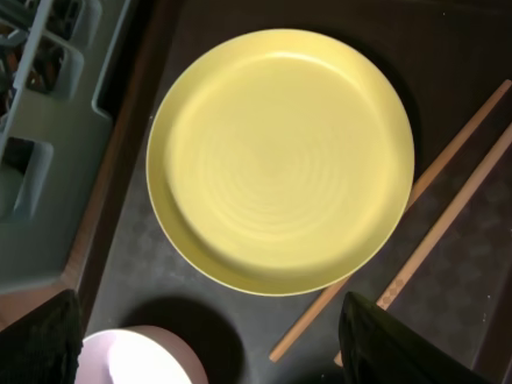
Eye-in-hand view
The breadth of the yellow plate at x=281, y=147 is about 188 millimeters.
For the dark serving tray at x=446, y=48 versus the white bowl at x=137, y=361, the deeper object is the white bowl.
Relative to the camera, the yellow plate at x=281, y=147 sits at a depth of 277 millimeters.
